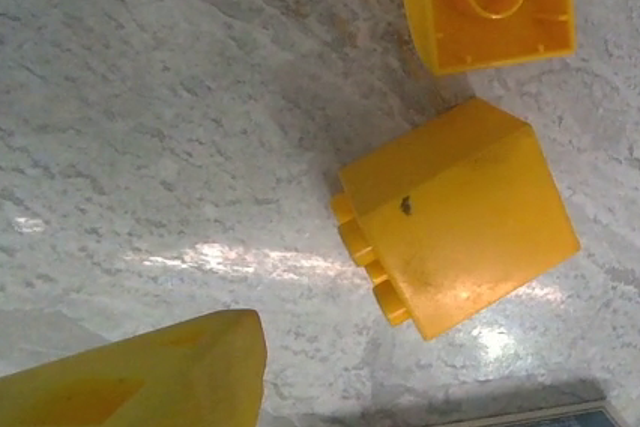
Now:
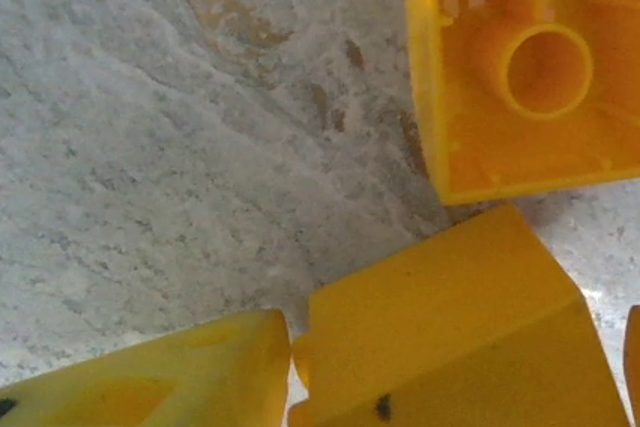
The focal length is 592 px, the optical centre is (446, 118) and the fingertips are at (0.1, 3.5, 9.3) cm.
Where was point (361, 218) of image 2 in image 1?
[372, 113]
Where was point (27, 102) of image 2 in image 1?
[136, 32]
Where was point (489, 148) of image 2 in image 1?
[462, 39]
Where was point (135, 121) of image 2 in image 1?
[211, 44]
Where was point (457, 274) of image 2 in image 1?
[445, 136]
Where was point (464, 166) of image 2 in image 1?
[447, 51]
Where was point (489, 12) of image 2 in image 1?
out of view
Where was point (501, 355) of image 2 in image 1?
[481, 168]
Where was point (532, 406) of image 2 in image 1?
[504, 205]
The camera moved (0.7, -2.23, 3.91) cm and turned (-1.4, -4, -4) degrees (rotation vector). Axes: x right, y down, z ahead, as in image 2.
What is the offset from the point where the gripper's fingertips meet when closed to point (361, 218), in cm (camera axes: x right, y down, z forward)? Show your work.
Match in image 1: (372, 113)
Lens distortion: small
With the camera's turn undone = (372, 113) rotated by (1.4, 4, 4) degrees = (415, 95)
Disparity in y = 95 - 218 = -123 px
Pixels from centre = 95 - 118 = -23 px
Depth = (focal length * move down - pixels from centre * move ahead) / disparity = (592 * (-2.23) - (-23) * 3.91) / (-123) = (-1320.16 - (-89.93)) / (-123) = -1230.23 / (-123) = 10.0 cm
Right of the camera = (x - centre x) * depth / focal length = (361 - 446) * 10.0 / 592 = -1.4 cm
Down from the camera = (y - centre y) * depth / focal length = (218 - 118) * 10.0 / 592 = 1.7 cm
Offset = (right, down, depth) - fingertips = (-1.4, 1.7, 10.0) - (0.1, 3.5, 9.3) = (-1.5, -1.8, 0.7) cm
Is that point where the fingertips would close? maybe
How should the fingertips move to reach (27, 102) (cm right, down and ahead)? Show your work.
Match in image 1: (136, 32)
Lens distortion: small
With the camera's turn undone = (136, 32) rotated by (1.4, 4, 4) degrees = (193, 1)
Disparity in x = 193 - 27 = 166 px
Pixels from centre = 193 - 446 = -253 px
Depth = (focal length * move right - pixels from centre * move ahead) / disparity = (592 * 0.7 - (-253) * 3.91) / 166 = (414.4 - (-989.23)) / 166 = 1403.63 / 166 = 8.5 cm
Right of the camera = (x - centre x) * depth / focal length = (27 - 446) * 8.5 / 592 = -6.0 cm
Down from the camera = (y - centre y) * depth / focal length = (102 - 118) * 8.5 / 592 = -0.2 cm
Offset = (right, down, depth) - fingertips = (-6.0, -0.2, 8.5) - (0.1, 3.5, 9.3) = (-6.1, -3.7, -0.8) cm
Is that point where the fingertips would close? no
